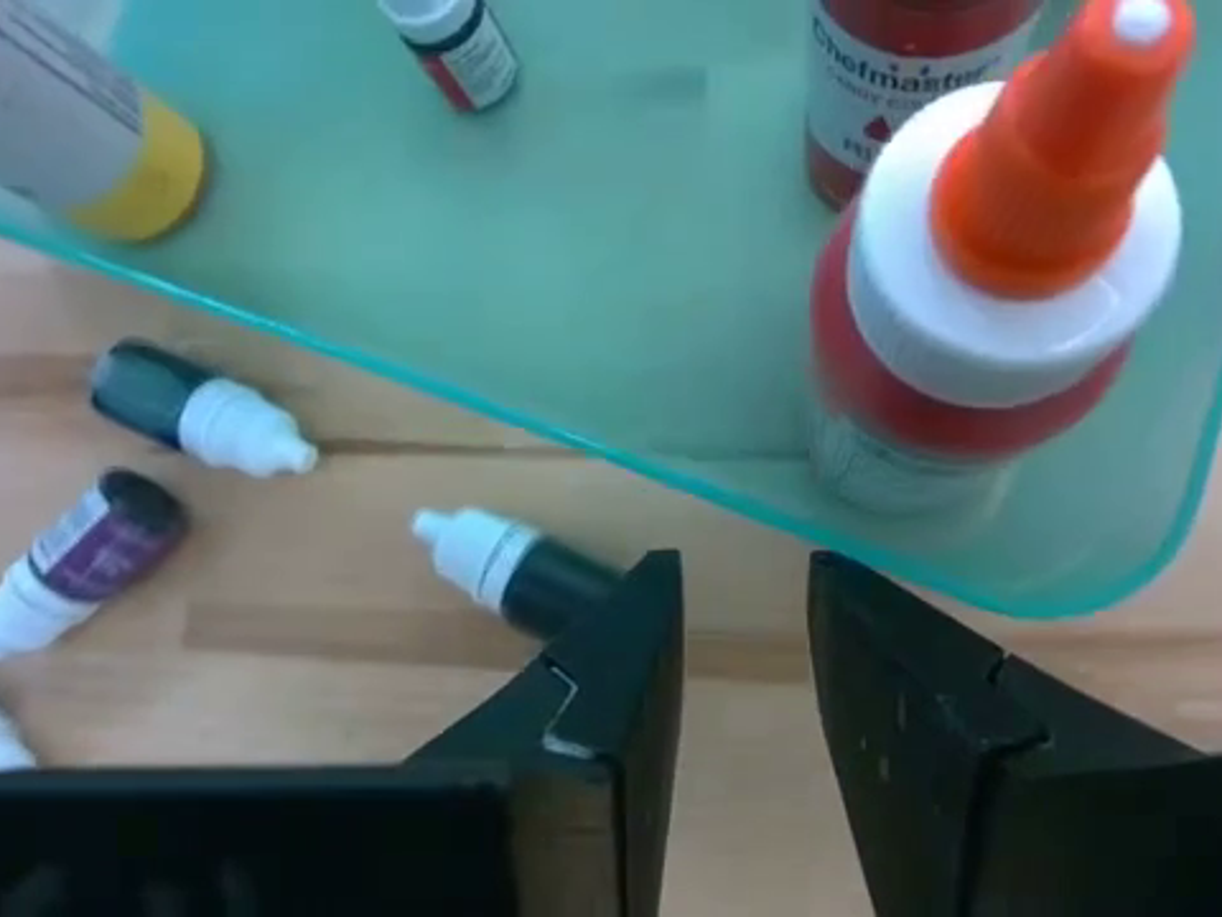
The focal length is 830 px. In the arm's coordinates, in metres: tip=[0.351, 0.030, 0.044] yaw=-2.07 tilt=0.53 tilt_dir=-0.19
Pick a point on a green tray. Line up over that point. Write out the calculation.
Green tray: pixel (538, 255)
Where the gripper would land: (788, 590)
Offset right in the image ≈ -0.053 m
Offset up in the image ≈ 0.072 m
Image right, in the arm's axes = (cos(yaw), sin(yaw)) = (cos(-2.07), sin(-2.07)) = (-0.479, -0.878)
Image up, in the arm's axes = (-sin(yaw), cos(yaw)) = (0.878, -0.479)
Move = offset right · image right + offset up · image up = -0.053 · (-0.479, -0.878) + 0.072 · (0.878, -0.479) = (0.089, 0.012) m
Target = tip + move = (0.351, 0.030) + (0.089, 0.012) = (0.440, 0.042) m
Distance to move = √(0.089² + 0.012²) = 0.090 m
Lined up before moving (within 0.02 m)? 0.090 ≥ 0.02, so no
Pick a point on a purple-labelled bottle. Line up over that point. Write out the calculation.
Purple-labelled bottle: pixel (118, 533)
Where the gripper would land: (788, 590)
Offset right in the image ≈ -0.132 m
Offset up in the image ≈ 0.011 m
Image right, in the arm's axes = (cos(yaw), sin(yaw)) = (cos(-2.07), sin(-2.07)) = (-0.479, -0.878)
Image up, in the arm's axes = (-sin(yaw), cos(yaw)) = (0.878, -0.479)
Move = offset right · image right + offset up · image up = -0.132 · (-0.479, -0.878) + 0.011 · (0.878, -0.479) = (0.073, 0.111) m
Target = tip + move = (0.351, 0.030) + (0.073, 0.111) = (0.424, 0.141) m
Distance to move = √(0.073² + 0.111²) = 0.133 m
Lined up before moving (within 0.02 m)? 0.133 ≥ 0.02, so no
